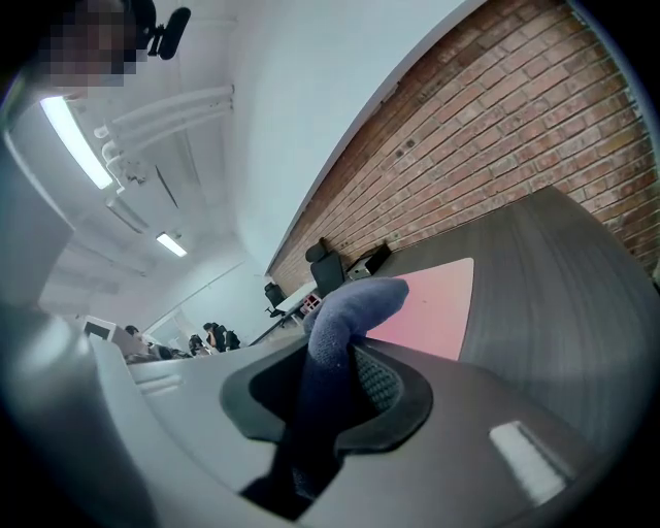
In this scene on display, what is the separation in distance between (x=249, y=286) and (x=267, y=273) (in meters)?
0.650

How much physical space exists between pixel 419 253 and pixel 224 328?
15.068 ft

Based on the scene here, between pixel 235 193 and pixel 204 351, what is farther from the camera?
pixel 204 351

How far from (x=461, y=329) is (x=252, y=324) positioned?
15.627ft

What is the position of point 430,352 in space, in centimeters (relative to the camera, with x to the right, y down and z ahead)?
(19.4, 18.1, 24.5)

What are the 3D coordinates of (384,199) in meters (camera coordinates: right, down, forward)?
(0.309, -0.339, 0.835)

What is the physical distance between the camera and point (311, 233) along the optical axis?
62.21 inches

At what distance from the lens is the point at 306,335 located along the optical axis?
9.5 cm

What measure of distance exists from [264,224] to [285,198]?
0.880 m

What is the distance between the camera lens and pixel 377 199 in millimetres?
863

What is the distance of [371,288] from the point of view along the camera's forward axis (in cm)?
11.2

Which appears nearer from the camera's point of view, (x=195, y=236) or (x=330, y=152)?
(x=330, y=152)

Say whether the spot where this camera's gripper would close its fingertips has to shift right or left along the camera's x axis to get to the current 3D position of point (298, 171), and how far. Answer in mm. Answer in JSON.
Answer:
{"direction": "left", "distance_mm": 212}

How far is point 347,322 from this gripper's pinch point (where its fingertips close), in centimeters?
2.5

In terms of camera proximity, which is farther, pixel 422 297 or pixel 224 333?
pixel 224 333

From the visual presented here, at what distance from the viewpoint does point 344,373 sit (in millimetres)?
81

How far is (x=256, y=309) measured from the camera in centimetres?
410.7

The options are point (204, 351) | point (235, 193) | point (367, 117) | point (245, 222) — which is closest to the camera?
point (367, 117)

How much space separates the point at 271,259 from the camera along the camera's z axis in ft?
9.042

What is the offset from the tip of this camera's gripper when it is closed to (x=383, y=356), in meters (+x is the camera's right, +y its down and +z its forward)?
(0.034, -0.002, -0.035)

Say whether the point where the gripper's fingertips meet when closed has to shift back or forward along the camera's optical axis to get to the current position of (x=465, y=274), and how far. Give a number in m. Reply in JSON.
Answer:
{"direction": "forward", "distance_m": 0.239}

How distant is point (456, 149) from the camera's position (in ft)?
1.485

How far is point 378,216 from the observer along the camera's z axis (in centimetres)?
92.0

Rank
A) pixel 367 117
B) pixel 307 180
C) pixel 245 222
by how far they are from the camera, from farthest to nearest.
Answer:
pixel 245 222 > pixel 307 180 > pixel 367 117

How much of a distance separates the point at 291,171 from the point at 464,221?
112.0 centimetres

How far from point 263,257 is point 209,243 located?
7.573 feet

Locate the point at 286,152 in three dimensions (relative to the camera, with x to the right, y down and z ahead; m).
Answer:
(-0.311, -0.756, 0.960)
